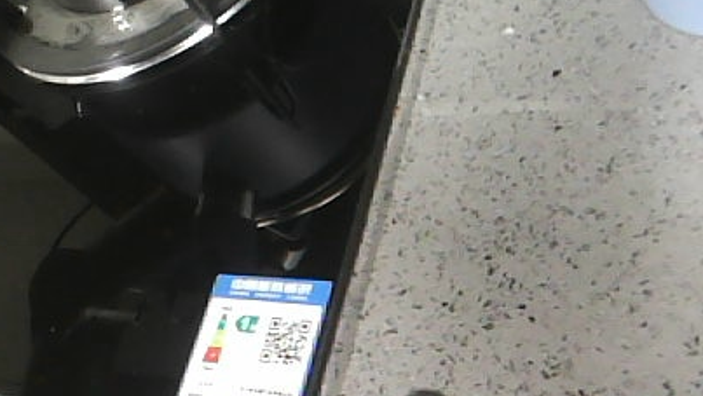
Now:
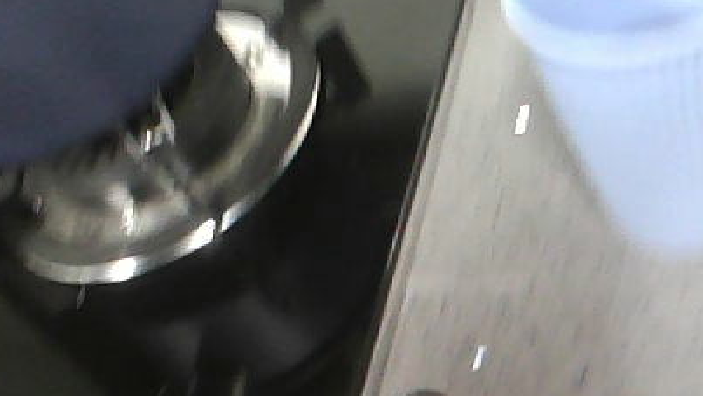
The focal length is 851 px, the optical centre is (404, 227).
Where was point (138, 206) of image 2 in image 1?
[129, 1]
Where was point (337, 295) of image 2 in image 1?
[346, 96]
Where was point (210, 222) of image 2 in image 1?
[207, 18]
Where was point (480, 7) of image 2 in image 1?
out of view
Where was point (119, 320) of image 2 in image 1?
[118, 127]
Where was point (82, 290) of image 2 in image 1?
[79, 93]
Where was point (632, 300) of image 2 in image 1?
[665, 91]
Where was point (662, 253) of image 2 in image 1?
[700, 39]
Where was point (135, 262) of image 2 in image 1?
[130, 66]
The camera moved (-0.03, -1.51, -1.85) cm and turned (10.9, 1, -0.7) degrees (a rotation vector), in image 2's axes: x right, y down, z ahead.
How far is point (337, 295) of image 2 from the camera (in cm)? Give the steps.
In image 1: (346, 96)
Lens distortion: small
Corrected for the turn = (346, 96) rotated by (-10.9, -1, 0.7) degrees = (332, 258)
Parallax in y = 258 - 295 = -37 px
Pixels from centre = 258 - 227 = 31 px
Depth = (focal length * move down - pixels from centre * move ahead) / parallax = (851 * (-1.51) - 31 * (-1.85)) / (-37) = (-1285.01 - (-57.35)) / (-37) = -1227.66 / (-37) = 33.2 cm
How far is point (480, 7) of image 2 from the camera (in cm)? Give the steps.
In image 1: out of view, so can't triangulate
Depth: about 42.8 cm
